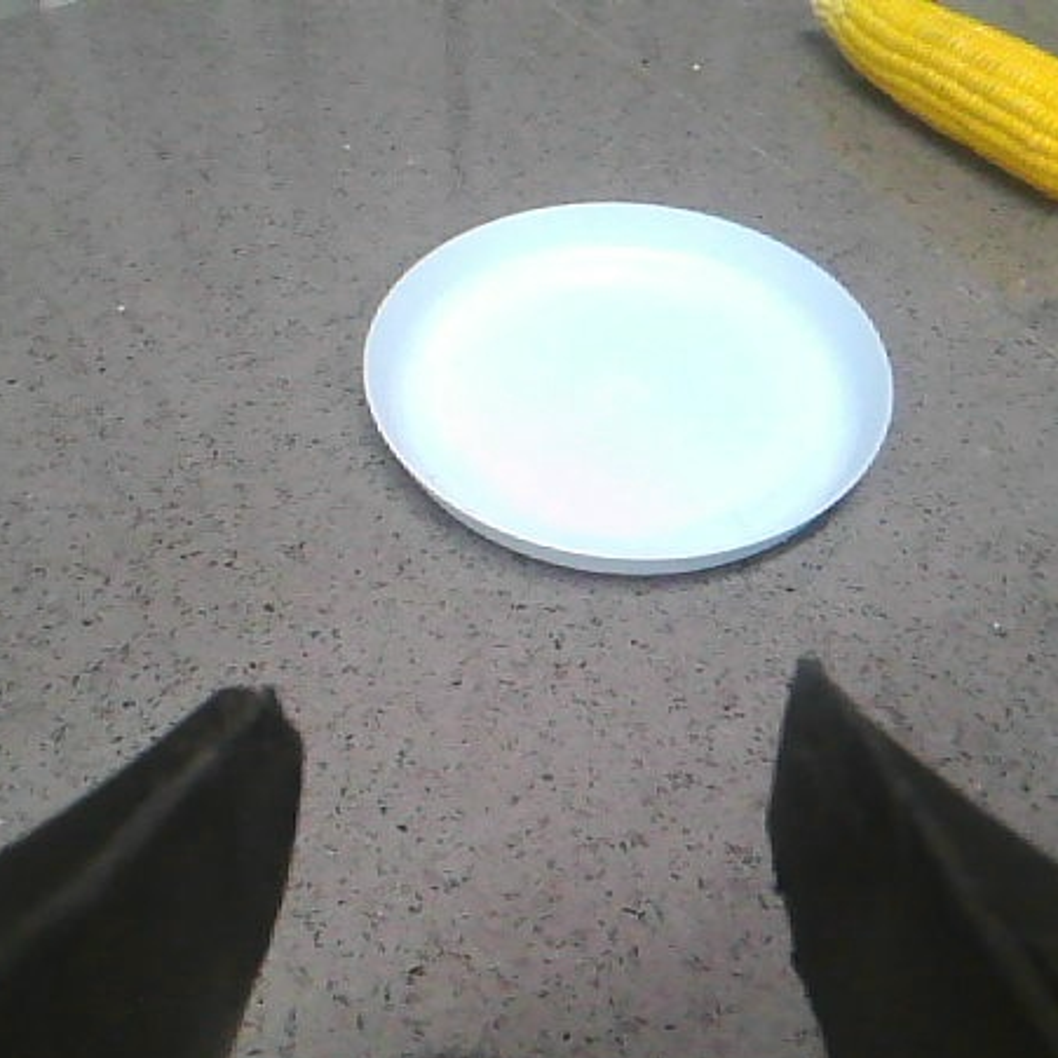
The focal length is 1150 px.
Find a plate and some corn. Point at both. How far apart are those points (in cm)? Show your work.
Plate: at (629, 378), depth: about 41.6 cm
Corn: at (986, 90), depth: about 49.9 cm
Offset in the image plane: about 20.8 cm
Depth offset = 49.9 - 41.6 = 8.3 cm
Straight-line distance = sqrt(offset in the image plane^2 + depth offset^2) = sqrt(20.8^2 + 8.3^2) = 22.4 cm
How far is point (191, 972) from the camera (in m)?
0.092
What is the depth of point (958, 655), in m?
0.341
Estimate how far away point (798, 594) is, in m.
0.355
